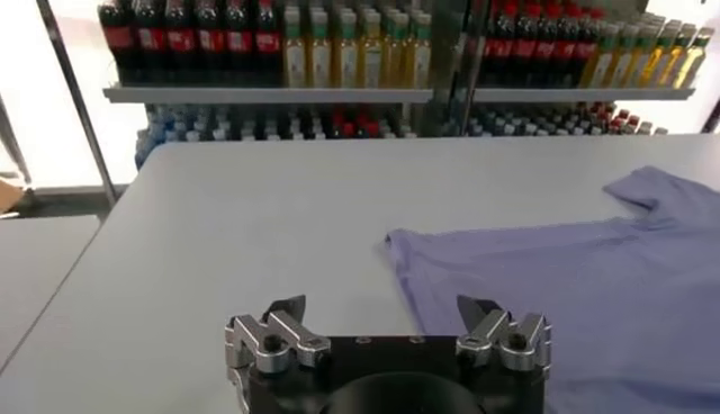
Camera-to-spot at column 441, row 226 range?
Around 42.1 centimeters
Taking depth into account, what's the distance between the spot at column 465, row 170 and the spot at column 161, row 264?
Around 40.2 centimeters
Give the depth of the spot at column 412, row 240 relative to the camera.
Around 39.8 centimeters
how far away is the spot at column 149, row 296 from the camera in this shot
Around 31.2 centimeters
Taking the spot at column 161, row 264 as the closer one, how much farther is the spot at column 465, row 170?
Around 19.3 centimeters
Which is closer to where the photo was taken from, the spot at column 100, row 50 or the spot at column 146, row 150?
The spot at column 146, row 150
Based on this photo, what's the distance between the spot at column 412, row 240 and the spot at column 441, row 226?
Around 4.5 centimeters
